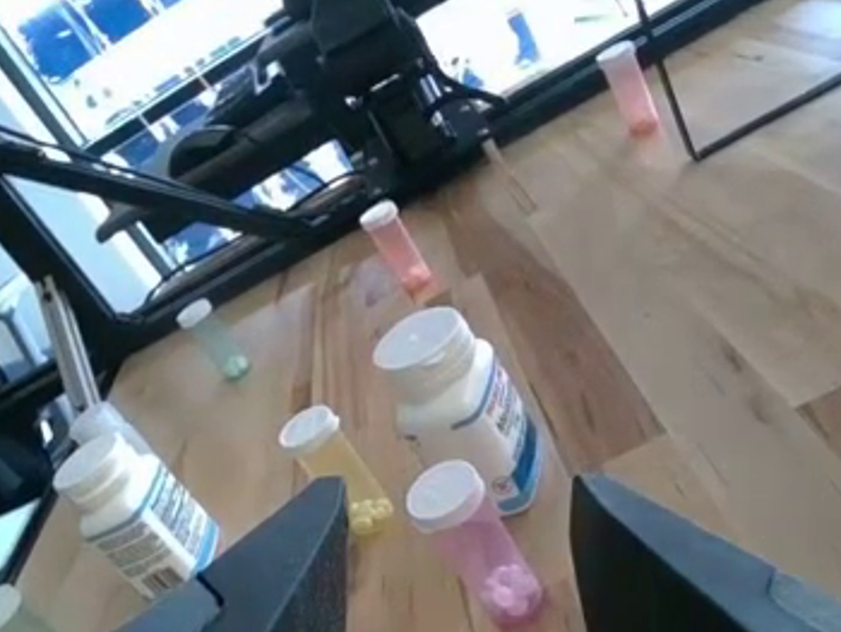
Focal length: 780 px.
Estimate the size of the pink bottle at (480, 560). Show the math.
Real size: about 6.6 cm
Edges: (429, 468), (516, 623)
Size in the image = sqrt((516 - 429)^2 + (623 - 468)^2) = 178 px
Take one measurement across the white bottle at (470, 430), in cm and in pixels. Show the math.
Real size: about 9.2 cm
Edges: (405, 317), (515, 509)
Size in the image = sqrt((515 - 405)^2 + (509 - 317)^2) = 221 px
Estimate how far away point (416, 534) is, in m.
0.347
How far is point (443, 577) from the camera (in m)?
0.317
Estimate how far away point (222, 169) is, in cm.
101.6
